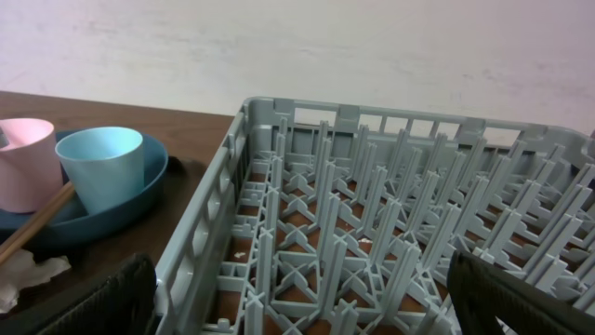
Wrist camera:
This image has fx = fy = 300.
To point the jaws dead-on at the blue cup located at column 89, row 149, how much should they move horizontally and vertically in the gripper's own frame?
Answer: Move 21.8 cm left and 4.4 cm down.
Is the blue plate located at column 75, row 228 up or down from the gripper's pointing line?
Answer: Move the gripper down.
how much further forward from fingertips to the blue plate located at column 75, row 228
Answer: 14.7 cm.
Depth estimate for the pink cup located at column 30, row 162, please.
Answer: Somewhere near 29.0 cm.
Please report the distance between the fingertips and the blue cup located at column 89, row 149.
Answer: 31.3 cm, roughly.
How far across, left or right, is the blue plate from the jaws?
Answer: Estimate: 19.7 cm left.
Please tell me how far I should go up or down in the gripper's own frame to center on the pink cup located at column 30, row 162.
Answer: Move the gripper 4.6 cm down.
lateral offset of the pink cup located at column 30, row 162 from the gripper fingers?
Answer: 25.8 cm left, more or less.
